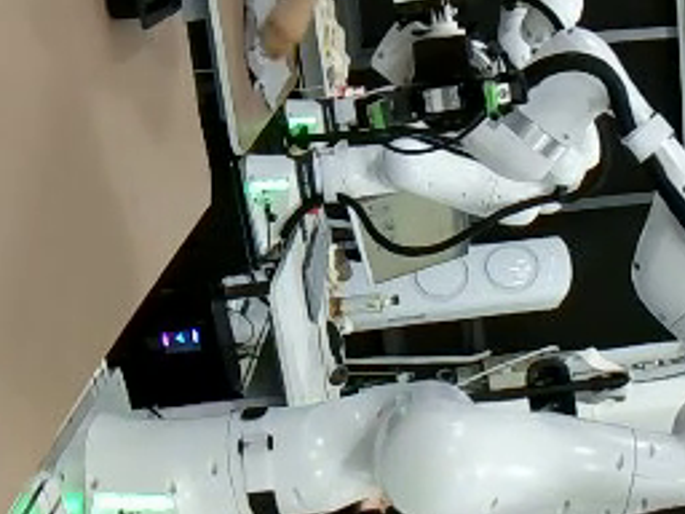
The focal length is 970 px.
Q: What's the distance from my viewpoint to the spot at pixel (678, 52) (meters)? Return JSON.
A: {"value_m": 4.647}
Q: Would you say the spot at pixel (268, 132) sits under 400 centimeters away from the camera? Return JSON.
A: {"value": true}
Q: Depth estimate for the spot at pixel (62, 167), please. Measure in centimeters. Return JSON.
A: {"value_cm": 60.3}
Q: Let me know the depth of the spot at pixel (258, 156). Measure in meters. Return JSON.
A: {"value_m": 2.029}
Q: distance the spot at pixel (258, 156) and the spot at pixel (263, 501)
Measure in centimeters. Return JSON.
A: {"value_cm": 121.2}
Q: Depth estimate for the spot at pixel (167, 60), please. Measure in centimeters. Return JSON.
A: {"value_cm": 90.0}
